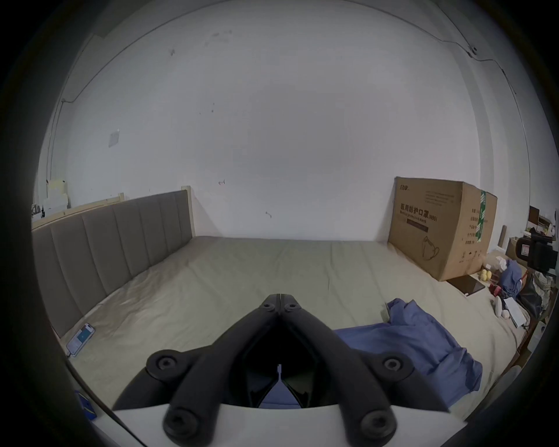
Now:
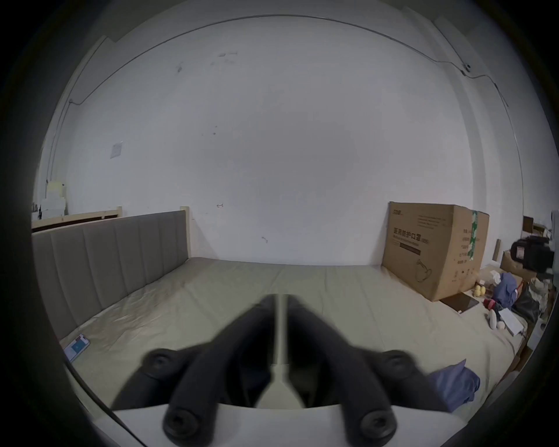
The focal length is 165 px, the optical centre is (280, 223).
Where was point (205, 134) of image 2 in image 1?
[203, 111]
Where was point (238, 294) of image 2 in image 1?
[242, 270]
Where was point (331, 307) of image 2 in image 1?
[337, 282]
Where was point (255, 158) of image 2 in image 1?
[256, 132]
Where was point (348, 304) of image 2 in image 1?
[355, 280]
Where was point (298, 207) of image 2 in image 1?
[302, 180]
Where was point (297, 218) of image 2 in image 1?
[301, 192]
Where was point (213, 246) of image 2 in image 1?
[217, 224]
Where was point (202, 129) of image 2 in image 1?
[200, 107]
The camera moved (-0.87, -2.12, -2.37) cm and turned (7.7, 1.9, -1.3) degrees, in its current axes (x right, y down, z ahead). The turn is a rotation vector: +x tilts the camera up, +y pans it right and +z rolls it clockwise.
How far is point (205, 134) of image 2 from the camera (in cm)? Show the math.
In image 1: (203, 111)
Lens distortion: too large to triangulate
Estimated depth: about 104.2 cm
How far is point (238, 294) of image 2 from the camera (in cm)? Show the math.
In image 1: (242, 270)
Lens distortion: small
Corrected for the turn = (242, 270) rotated by (-7.7, -1.9, 1.3) degrees = (233, 295)
Parallax in x = 233 - 238 = -5 px, too small to triangulate
Estimated depth: about 69.9 cm
